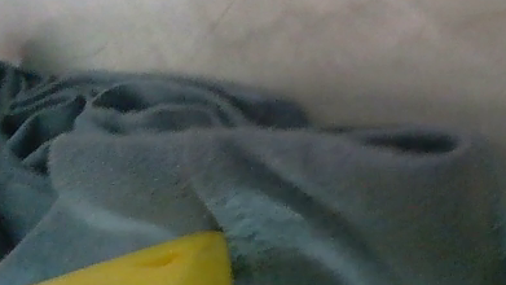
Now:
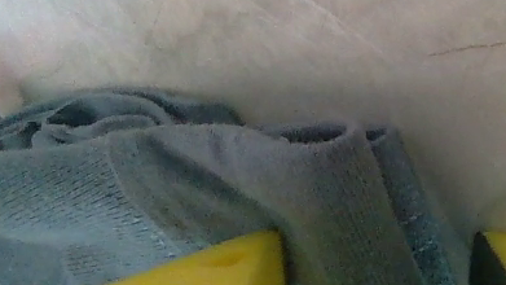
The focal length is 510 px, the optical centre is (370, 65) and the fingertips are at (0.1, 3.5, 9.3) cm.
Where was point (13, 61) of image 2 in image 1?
[44, 39]
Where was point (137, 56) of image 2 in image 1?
[196, 46]
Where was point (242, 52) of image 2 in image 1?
[322, 51]
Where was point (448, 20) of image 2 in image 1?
out of view
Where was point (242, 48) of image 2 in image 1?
[322, 47]
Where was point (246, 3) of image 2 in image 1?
[335, 4]
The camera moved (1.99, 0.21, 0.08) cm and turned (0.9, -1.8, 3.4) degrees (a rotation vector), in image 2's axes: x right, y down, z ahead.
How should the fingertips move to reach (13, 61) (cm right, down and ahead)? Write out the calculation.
Same point in image 1: (44, 39)
Lens distortion: small
Corrected for the turn = (44, 39) rotated by (-0.9, 1.8, -3.4) degrees = (66, 66)
Disparity in x = 66 − 13 = 53 px
Pixels from centre = 66 − 370 = -304 px
Depth = (focal length × move right − pixels from centre × move ahead) / disparity = (510 × 1.99 − (-304) × 0.08) / 53 = (1014.9 − (-24.32)) / 53 = 1039.22 / 53 = 19.6 cm
Right of the camera ≈ -13.9 cm
Down from the camera ≈ -0.1 cm
Offset = (right, down, depth) − fingertips = (-13.9, -0.1, 19.6) − (0.1, 3.5, 9.3) = (-14.0, -3.6, 10.3) cm
Is that point where the fingertips would close? no
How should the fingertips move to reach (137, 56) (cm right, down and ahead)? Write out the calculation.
Same point in image 1: (196, 46)
Lens distortion: small
Corrected for the turn = (196, 46) rotated by (-0.9, 1.8, -3.4) degrees = (213, 64)
Disparity in x = 213 − 137 = 76 px
Pixels from centre = 213 − 370 = -157 px
Depth = (focal length × move right − pixels from centre × move ahead) / disparity = (510 × 1.99 − (-157) × 0.08) / 76 = (1014.9 − (-12.56)) / 76 = 1027.46 / 76 = 13.5 cm
Right of the camera = (x − centre x) × depth / focal length = (137 − 370) × 13.5 / 510 = -6.2 cm
Down from the camera = (y − centre y) × depth / focal length = (56 − 65) × 13.5 / 510 = -0.2 cm
Offset = (right, down, depth) − fingertips = (-6.2, -0.2, 13.5) − (0.1, 3.5, 9.3) = (-6.3, -3.7, 4.2) cm
Is that point where the fingertips would close? no
